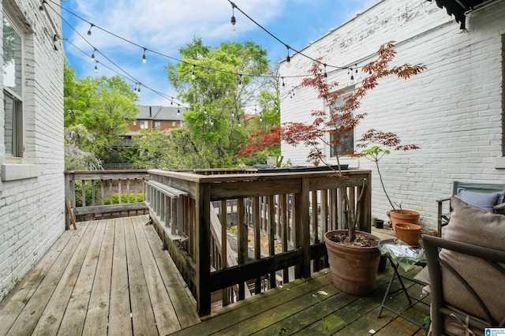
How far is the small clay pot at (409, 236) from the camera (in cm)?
282.8
